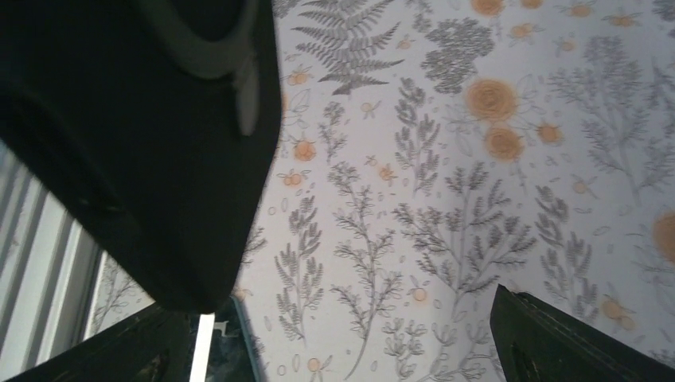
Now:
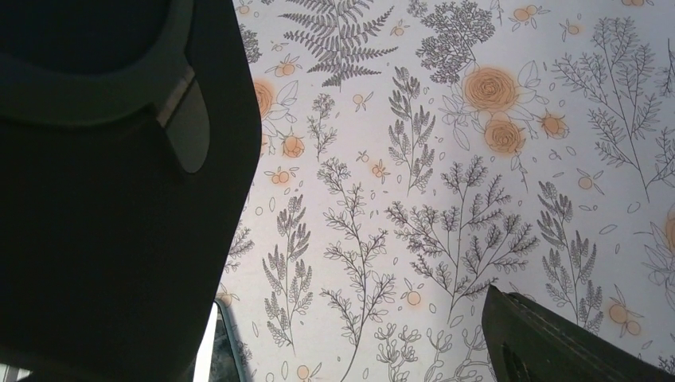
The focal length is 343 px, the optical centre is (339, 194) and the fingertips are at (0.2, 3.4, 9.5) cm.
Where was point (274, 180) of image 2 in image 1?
[286, 182]
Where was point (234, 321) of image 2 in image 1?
[247, 316]
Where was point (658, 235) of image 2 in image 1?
[648, 236]
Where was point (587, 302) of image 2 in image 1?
[583, 299]
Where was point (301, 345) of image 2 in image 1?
[312, 339]
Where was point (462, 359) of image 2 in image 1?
[466, 352]
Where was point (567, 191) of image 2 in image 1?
[563, 195]
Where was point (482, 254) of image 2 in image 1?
[484, 253]
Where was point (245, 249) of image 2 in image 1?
[259, 247]
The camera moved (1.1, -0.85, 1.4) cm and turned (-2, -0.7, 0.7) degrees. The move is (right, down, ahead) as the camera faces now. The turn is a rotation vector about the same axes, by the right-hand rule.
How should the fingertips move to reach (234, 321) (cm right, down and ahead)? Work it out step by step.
Match in image 1: (247, 316)
Lens distortion: small
Corrected for the turn = (247, 316) rotated by (2, 0.7, -0.7) degrees = (254, 303)
Parallax in x = 254 - 234 = 20 px
Pixels from centre = 254 - 339 = -85 px
Depth = (focal length · move right - pixels from centre · move ahead) / parallax = (343 · 1.1 - (-85) · 1.4) / 20 = (377.3 - (-119)) / 20 = 496.3 / 20 = 24.8 cm
Right of the camera = (x - centre x) · depth / focal length = (234 - 339) · 24.8 / 343 = -7.6 cm
Down from the camera = (y - centre y) · depth / focal length = (321 - 194) · 24.8 / 343 = 9.2 cm
Offset = (right, down, depth) - fingertips = (-7.6, 9.2, 24.8) - (0.2, 3.4, 9.5) = (-7.8, 5.8, 15.3) cm
Is that point where the fingertips would close? no
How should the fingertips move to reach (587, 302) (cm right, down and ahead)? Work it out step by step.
Match in image 1: (583, 299)
Lens distortion: small
Corrected for the turn = (583, 299) rotated by (2, 0.7, -0.7) degrees = (588, 284)
Parallax in y = 284 - 302 = -18 px
Pixels from centre = 284 - 194 = 90 px
Depth = (focal length · move down - pixels from centre · move ahead) / parallax = (343 · (-0.85) - 90 · 1.4) / (-18) = (-291.55 - 126) / (-18) = -417.55 / (-18) = 23.2 cm
Right of the camera ≈ 17.1 cm
Down from the camera ≈ 7.5 cm
Offset = (right, down, depth) - fingertips = (17.1, 7.5, 23.2) - (0.2, 3.4, 9.5) = (16.9, 4.1, 13.7) cm
Is that point where the fingertips would close? no
